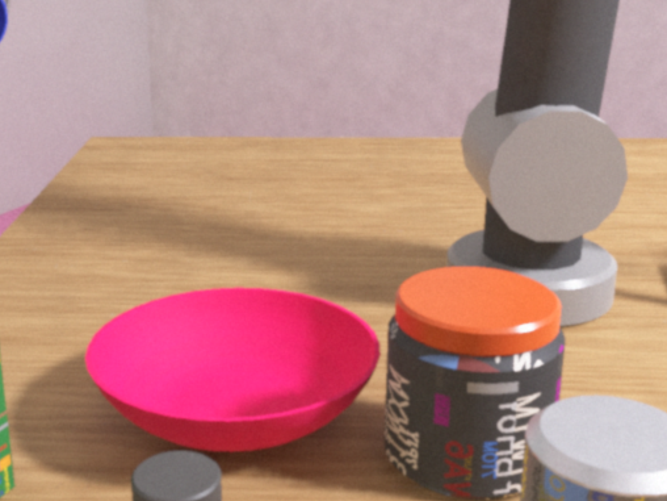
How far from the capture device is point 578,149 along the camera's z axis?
0.652 metres

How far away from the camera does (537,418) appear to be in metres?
0.316

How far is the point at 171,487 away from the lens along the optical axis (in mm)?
389

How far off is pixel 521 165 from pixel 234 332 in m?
0.219

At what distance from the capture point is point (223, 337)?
0.627 meters

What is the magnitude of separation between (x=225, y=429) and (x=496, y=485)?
0.137 metres

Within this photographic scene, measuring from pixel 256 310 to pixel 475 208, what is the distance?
0.365 m

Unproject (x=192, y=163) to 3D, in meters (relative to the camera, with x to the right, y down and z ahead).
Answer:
(-0.158, -0.097, 1.076)

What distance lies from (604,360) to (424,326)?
21.7 cm

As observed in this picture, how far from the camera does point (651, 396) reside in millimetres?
604

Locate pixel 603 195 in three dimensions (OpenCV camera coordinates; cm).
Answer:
(18.0, -3.7, 66.5)

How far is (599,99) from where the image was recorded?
2.208 feet

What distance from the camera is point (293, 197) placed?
3.159ft

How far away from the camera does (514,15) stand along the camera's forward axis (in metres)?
0.660
